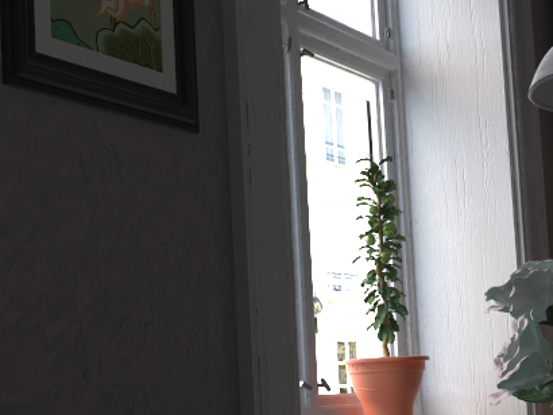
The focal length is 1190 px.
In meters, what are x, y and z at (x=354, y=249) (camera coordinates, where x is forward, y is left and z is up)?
(11.02, -0.72, -0.39)

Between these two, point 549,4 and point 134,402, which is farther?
point 549,4

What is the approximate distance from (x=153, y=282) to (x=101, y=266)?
0.14 meters

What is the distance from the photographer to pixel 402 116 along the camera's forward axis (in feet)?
13.3

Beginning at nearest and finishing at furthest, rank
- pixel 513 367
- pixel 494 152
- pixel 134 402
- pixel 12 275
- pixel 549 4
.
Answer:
pixel 513 367, pixel 12 275, pixel 134 402, pixel 494 152, pixel 549 4

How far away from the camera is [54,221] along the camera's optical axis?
204 centimetres

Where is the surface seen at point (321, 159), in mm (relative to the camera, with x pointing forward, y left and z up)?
(10734, -406, 426)

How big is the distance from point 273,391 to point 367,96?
9298mm

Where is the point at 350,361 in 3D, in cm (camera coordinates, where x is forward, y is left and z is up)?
(347, -22, -45)

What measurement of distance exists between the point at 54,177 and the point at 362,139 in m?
9.46

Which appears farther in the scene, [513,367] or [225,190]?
[225,190]

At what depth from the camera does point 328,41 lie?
3698 millimetres

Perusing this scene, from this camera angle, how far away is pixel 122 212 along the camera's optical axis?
7.20 feet

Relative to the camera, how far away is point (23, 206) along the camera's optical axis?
6.52ft

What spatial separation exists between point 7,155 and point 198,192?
0.52 meters

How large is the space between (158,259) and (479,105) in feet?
6.28

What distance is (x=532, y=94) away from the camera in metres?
1.87

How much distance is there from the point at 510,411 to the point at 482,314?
1.06 feet

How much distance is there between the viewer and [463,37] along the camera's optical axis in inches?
156

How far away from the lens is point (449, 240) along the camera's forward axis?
3.91 m

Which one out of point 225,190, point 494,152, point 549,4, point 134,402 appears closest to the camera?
point 134,402

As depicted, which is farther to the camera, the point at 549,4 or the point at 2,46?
the point at 549,4

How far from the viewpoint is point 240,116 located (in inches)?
98.5
